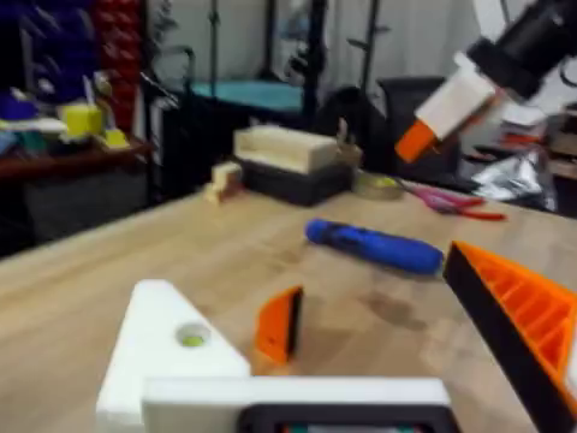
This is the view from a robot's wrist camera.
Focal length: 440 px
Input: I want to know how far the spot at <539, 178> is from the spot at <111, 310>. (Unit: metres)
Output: 1.54 metres
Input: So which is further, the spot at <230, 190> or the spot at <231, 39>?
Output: the spot at <231, 39>
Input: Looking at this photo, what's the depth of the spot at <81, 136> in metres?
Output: 1.46 metres
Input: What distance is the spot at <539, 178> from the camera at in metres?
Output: 1.59 metres
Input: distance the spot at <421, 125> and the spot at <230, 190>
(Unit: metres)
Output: 0.52 metres
